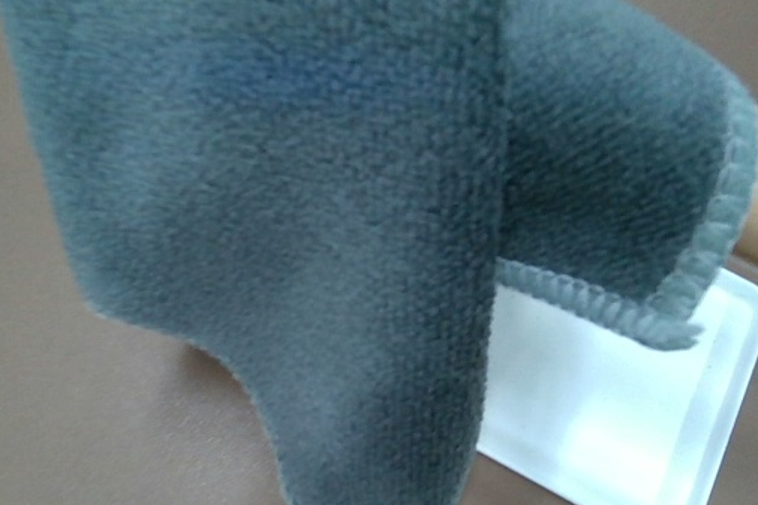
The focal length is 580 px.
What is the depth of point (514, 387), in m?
0.210
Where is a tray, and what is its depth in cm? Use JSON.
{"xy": [629, 429], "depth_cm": 20.6}
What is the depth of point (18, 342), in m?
0.211
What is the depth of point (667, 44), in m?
0.086
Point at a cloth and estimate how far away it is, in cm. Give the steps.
Pixel: (300, 233)
Endpoints: (68, 251), (731, 251)
Size in pixels = 731 − 68 = 663 px
Actual size ≈ 12.8 cm
Distance = focal length × actual size / size in pixels = 580 × 12.8 / 663 = 11.2 cm
